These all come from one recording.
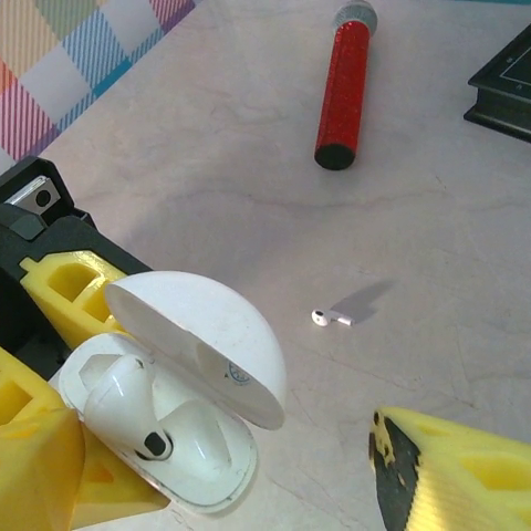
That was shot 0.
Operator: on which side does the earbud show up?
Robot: left
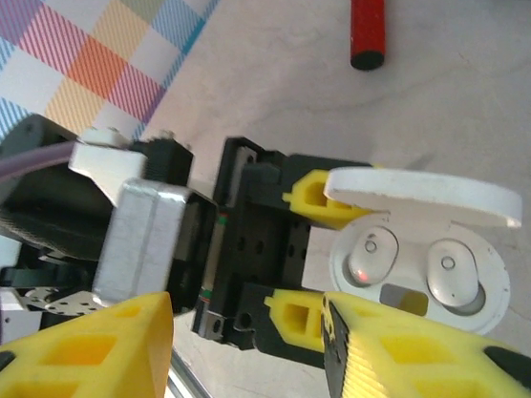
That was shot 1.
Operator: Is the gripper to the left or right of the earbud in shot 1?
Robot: left
